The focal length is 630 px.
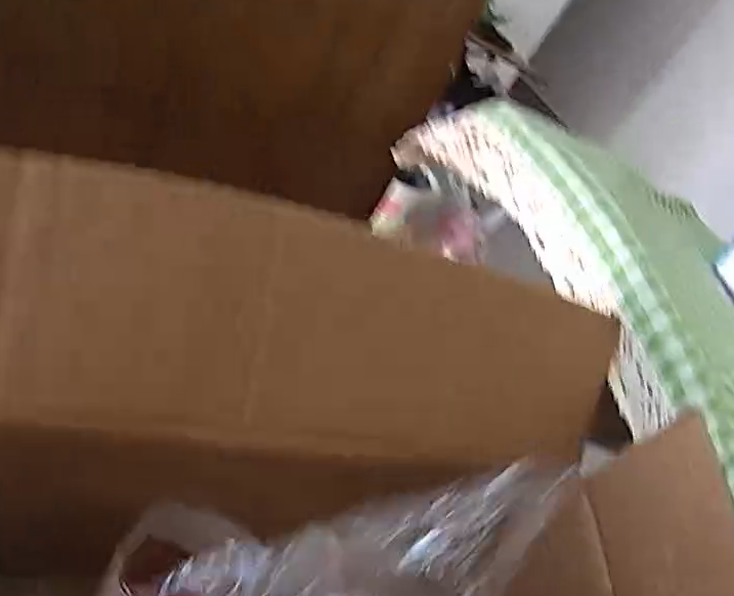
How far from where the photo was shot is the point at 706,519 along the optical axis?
0.234 metres

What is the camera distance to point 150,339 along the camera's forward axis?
0.186 metres

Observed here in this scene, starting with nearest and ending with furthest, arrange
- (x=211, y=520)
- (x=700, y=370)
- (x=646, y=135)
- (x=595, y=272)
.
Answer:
(x=211, y=520) < (x=700, y=370) < (x=595, y=272) < (x=646, y=135)

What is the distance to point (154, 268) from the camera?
0.185 meters

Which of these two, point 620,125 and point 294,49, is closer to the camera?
point 294,49

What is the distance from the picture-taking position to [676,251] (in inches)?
15.18

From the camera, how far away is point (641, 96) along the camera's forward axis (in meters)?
3.376

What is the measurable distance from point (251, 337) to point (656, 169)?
3.615 m

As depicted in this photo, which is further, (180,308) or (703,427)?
(703,427)

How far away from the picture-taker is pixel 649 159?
3.333 metres

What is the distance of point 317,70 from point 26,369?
317 millimetres

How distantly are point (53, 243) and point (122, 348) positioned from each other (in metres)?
0.039

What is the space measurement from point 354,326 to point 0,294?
119 mm

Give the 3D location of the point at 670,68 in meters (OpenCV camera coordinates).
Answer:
(1.804, -1.398, 3.204)

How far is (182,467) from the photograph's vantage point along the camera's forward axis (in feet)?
0.676

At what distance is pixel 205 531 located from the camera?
238 millimetres

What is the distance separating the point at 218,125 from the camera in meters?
0.417

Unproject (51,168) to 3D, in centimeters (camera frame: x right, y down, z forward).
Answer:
(-8.9, -4.2, 16.7)

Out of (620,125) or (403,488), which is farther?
(620,125)

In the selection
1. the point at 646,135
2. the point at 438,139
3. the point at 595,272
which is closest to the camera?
the point at 595,272

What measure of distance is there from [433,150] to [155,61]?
182mm

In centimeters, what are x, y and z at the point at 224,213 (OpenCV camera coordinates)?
(-4.4, -2.7, 19.6)

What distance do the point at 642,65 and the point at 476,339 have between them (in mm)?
3807
